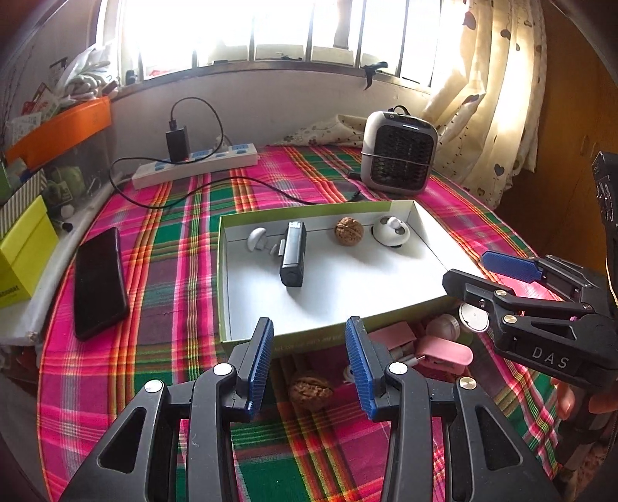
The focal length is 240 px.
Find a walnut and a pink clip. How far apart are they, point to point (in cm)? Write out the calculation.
Walnut: pixel (348, 230), depth ≈ 24.3 cm
Pink clip: pixel (444, 353), depth ≈ 14.9 cm
Gap across the image ≈ 11.8 cm
Depth gap = 24.3 - 14.9 = 9.4 cm
Straight-line distance = √(gap across the image² + depth gap²) = √(11.8² + 9.4²) = 15.1 cm
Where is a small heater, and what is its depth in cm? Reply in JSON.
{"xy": [399, 156], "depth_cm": 31.7}
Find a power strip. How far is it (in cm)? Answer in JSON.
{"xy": [196, 167], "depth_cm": 37.8}
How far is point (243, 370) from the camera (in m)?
0.077
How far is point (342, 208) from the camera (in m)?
0.264
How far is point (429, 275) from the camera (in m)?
0.234
